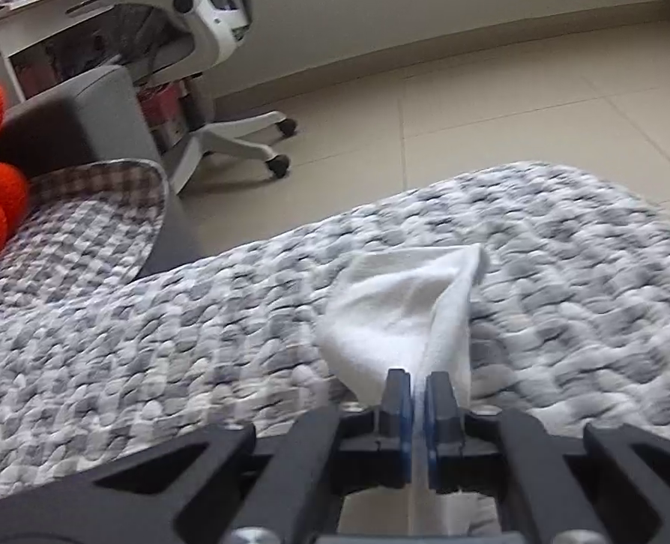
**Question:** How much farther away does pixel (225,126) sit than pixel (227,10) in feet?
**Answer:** 0.9 feet

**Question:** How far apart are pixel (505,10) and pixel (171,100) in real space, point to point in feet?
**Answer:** 4.3 feet

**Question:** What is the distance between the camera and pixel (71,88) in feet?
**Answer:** 2.4 feet

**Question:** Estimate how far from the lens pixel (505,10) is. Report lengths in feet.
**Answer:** 6.3 feet

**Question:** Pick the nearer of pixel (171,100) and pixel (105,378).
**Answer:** Pixel (105,378)

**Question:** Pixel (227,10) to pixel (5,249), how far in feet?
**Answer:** 3.2 feet

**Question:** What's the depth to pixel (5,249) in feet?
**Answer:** 2.1 feet

